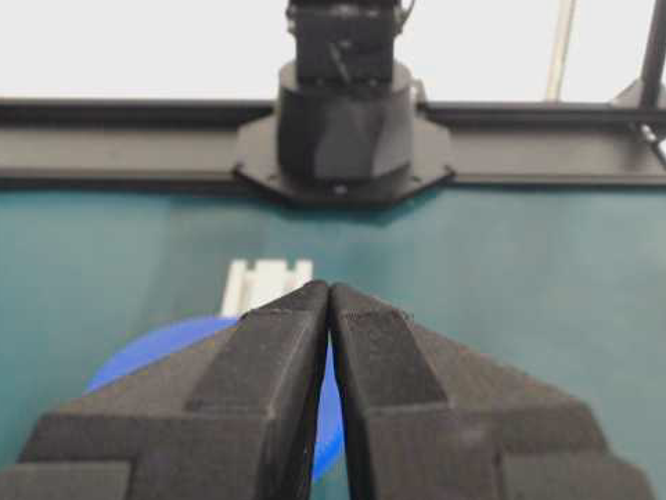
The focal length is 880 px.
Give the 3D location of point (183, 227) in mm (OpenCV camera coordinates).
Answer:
(-128, -19, 761)

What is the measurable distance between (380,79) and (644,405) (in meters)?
0.343

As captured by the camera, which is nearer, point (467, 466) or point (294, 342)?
point (467, 466)

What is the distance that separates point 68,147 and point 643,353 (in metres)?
0.587

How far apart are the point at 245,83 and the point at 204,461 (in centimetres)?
120.3

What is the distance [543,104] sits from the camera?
952mm

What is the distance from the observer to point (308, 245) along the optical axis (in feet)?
2.406

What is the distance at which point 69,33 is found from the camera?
119.0 cm

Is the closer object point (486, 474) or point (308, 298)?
point (486, 474)

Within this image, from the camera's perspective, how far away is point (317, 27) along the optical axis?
0.715 meters

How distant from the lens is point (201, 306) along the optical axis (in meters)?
0.658

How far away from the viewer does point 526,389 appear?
10.3cm

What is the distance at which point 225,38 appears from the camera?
121.5cm

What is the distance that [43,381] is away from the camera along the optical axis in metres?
0.584

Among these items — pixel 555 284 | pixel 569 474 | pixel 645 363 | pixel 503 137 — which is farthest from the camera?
pixel 503 137

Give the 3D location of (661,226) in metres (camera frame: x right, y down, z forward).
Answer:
(0.285, -0.020, 0.758)

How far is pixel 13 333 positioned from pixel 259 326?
1.798 feet

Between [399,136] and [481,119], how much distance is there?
0.199 meters

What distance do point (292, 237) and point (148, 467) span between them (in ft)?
2.177

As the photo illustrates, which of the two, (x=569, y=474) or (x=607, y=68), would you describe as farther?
(x=607, y=68)

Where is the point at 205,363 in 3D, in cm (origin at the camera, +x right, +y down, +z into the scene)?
(-1.6, 1.4, 11.3)

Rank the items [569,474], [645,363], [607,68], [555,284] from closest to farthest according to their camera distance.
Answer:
[569,474] < [645,363] < [555,284] < [607,68]

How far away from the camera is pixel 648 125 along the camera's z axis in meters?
0.938
